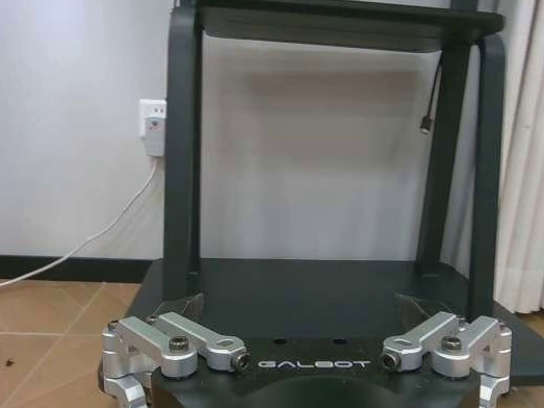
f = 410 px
Operator: Is the spot at pixel (28, 327) in front of the spot at pixel (397, 241), as seen from the camera? (yes/no)
Robot: Yes.
Operator: What's the distance to the spot at pixel (250, 328) from the camera position?
Robot: Approx. 658 millimeters.
Operator: Let me check the distance from the spot at pixel (62, 333) to the spot at pixel (492, 125).
Robot: Approx. 862 millimeters.
Operator: So how far is the spot at pixel (397, 241) from the spot at pixel (28, 327)?
Robot: Approx. 819 millimeters.
Operator: Kindly provide the distance between the spot at pixel (61, 27) and the spot at pixel (250, 328).
Robot: Approx. 729 millimeters.
Operator: Please report the distance between the lens and the spot at pixel (61, 27).
Robot: Approx. 859 millimeters.
Operator: farther from camera: the spot at pixel (141, 0) or the spot at pixel (492, 125)?
Robot: The spot at pixel (141, 0).
Operator: How far is the spot at pixel (62, 333) from where the picture was taken?
Robot: Approx. 771 millimeters.
